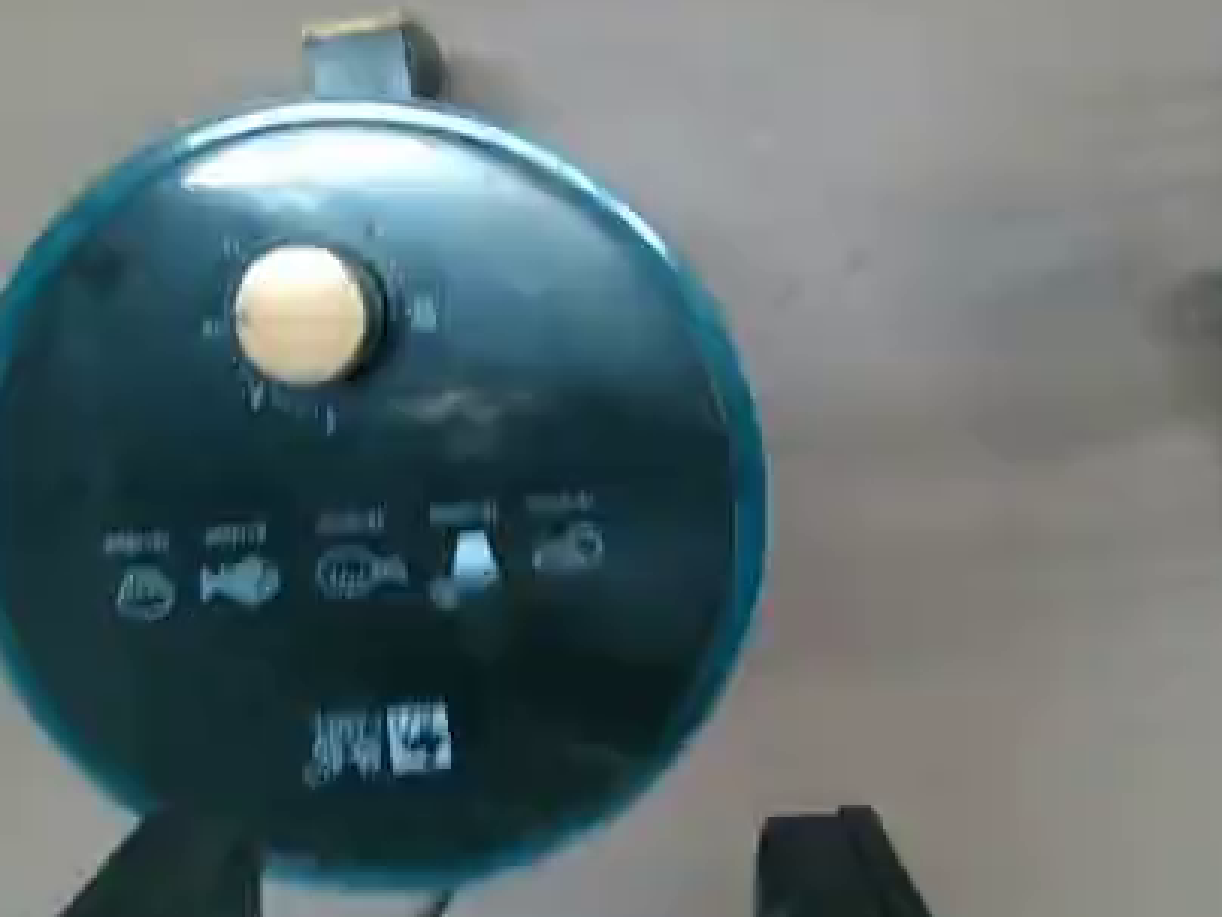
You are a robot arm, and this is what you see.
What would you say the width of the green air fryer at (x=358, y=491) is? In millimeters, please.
Something like 208 millimeters.

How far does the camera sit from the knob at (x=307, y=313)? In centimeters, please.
The knob at (x=307, y=313) sits about 27.0 centimeters away.

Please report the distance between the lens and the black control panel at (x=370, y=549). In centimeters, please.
Its depth is about 30.0 centimeters.

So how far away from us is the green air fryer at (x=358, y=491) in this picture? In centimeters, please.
Estimated at 29.7 centimeters.

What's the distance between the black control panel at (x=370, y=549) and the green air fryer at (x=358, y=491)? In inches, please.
About 0.6 inches, straight-line.

